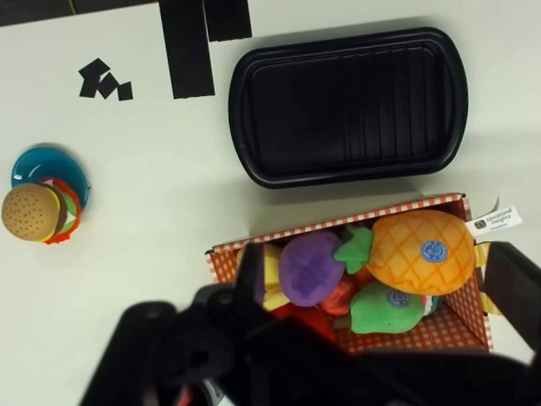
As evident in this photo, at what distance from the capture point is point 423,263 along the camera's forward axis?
366 mm

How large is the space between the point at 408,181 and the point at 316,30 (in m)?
0.20

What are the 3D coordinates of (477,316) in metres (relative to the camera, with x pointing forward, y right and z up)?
(0.420, 0.216, -0.118)

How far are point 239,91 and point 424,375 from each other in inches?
16.21

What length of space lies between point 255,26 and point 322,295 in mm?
303

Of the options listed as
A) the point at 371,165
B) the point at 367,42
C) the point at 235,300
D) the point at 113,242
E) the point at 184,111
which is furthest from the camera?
the point at 113,242

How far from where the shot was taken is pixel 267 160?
49.7cm

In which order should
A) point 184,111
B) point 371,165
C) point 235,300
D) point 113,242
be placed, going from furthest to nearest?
point 113,242 → point 184,111 → point 371,165 → point 235,300

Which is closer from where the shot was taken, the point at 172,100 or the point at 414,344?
the point at 414,344

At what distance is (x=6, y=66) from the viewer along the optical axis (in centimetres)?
51.6

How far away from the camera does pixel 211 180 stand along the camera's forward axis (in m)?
0.51

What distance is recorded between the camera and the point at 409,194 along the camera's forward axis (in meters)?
0.49

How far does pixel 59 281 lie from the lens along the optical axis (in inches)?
22.71

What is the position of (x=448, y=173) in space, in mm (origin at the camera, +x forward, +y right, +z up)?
(477, 210, 34)

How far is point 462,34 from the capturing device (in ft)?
1.44

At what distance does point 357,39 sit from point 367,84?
5.1 cm

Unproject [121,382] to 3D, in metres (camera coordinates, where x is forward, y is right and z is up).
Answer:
(0.087, -0.031, -0.037)

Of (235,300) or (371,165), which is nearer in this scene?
(235,300)

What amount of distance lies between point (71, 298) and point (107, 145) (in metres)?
0.22

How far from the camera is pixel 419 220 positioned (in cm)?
38.1

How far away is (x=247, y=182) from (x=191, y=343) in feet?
1.32

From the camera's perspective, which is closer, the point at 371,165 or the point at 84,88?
the point at 371,165

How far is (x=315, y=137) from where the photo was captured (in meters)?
0.48
